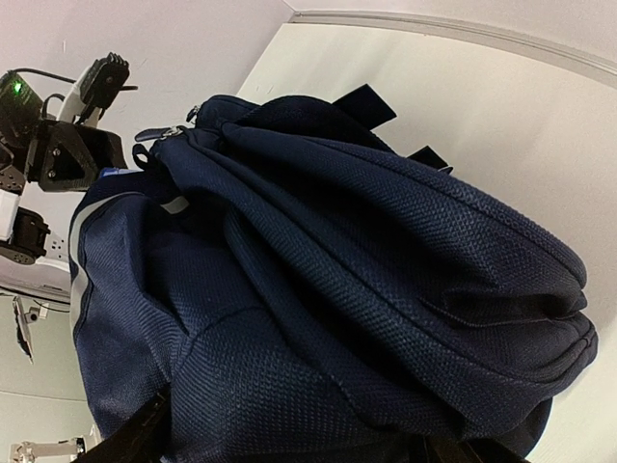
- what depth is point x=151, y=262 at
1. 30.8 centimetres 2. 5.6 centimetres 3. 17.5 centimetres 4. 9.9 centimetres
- 4. 9.9 centimetres
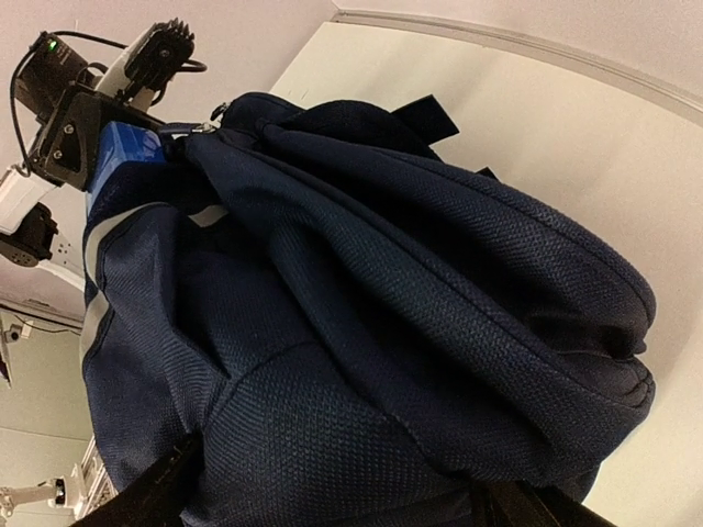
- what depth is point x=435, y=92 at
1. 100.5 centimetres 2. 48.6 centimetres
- 2. 48.6 centimetres
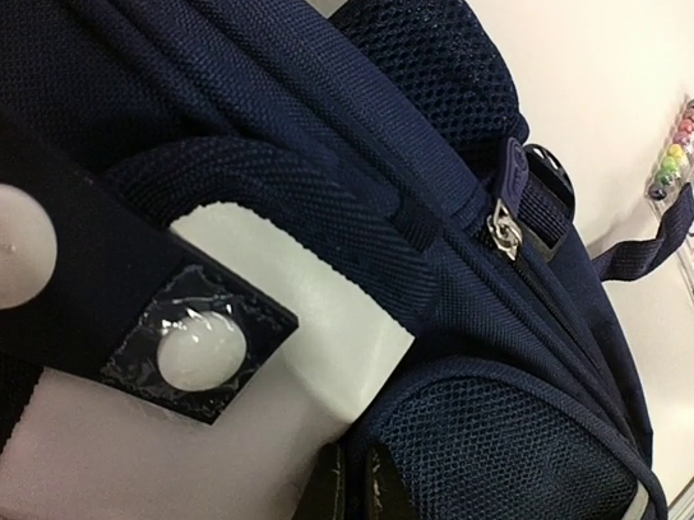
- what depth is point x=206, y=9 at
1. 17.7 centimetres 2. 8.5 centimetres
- 2. 8.5 centimetres
